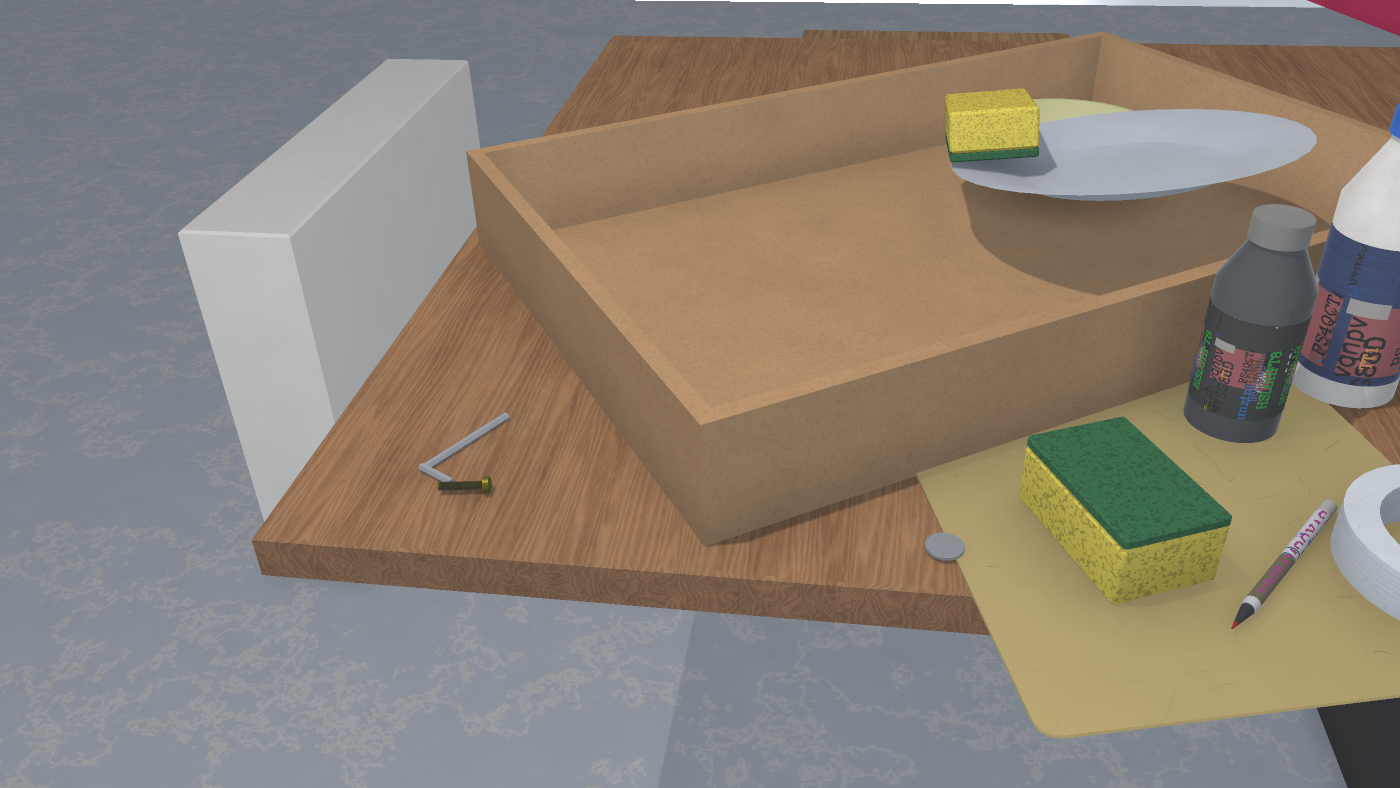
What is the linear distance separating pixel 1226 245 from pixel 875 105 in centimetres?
30.2

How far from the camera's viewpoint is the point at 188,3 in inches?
206.37

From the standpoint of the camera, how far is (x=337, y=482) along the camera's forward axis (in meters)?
0.639

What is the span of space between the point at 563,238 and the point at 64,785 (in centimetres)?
126.1

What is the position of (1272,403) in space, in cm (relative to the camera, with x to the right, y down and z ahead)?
(31.3, 0.5, 63.1)

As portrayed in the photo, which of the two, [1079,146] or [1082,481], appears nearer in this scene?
[1082,481]

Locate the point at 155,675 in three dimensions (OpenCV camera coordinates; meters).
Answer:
(-0.842, 0.435, 1.786)

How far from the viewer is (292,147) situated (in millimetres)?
1881

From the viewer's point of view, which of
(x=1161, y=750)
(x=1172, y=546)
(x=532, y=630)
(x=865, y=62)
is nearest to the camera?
(x=1172, y=546)

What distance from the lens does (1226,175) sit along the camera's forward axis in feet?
2.424

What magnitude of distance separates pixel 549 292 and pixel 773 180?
0.303 meters

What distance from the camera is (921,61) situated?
123.9 cm

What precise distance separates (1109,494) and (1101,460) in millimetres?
27

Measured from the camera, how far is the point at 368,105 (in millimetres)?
2045

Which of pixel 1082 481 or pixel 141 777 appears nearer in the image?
pixel 1082 481

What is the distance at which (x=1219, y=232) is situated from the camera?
865 mm

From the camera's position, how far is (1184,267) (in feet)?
2.688
